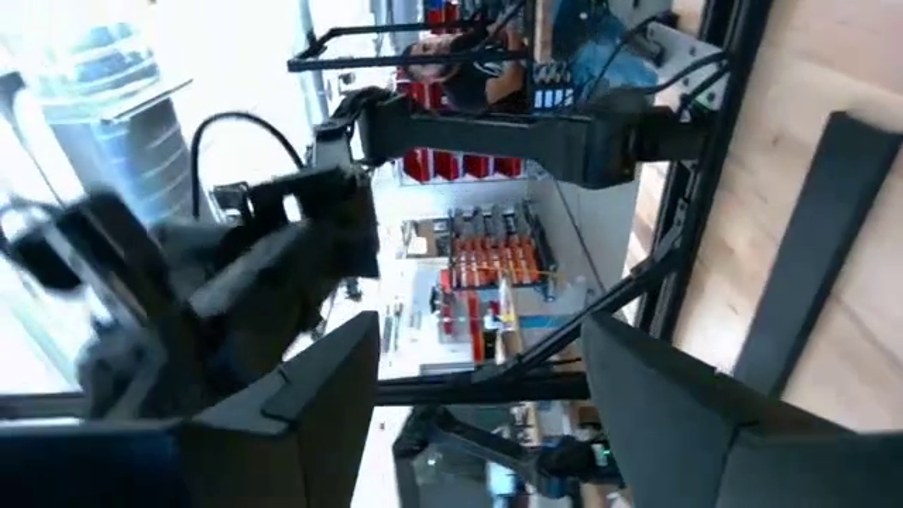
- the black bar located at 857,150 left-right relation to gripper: Right
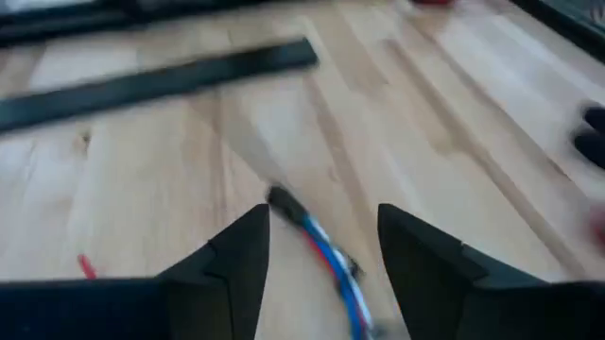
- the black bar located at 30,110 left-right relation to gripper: Left
